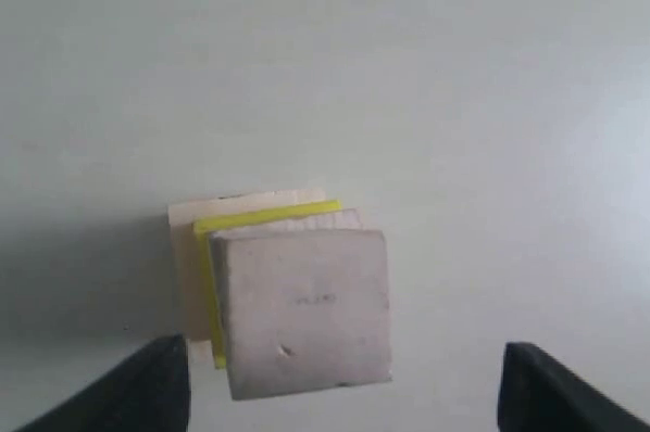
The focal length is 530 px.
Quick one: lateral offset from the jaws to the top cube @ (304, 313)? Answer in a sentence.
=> My estimate is 1.2 cm left.
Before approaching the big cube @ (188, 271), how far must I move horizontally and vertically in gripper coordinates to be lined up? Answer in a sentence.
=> You'd move 7.9 cm left and 3.6 cm down.
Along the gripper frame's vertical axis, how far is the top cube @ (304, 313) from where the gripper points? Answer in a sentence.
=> Shift 0.9 cm up to line up.
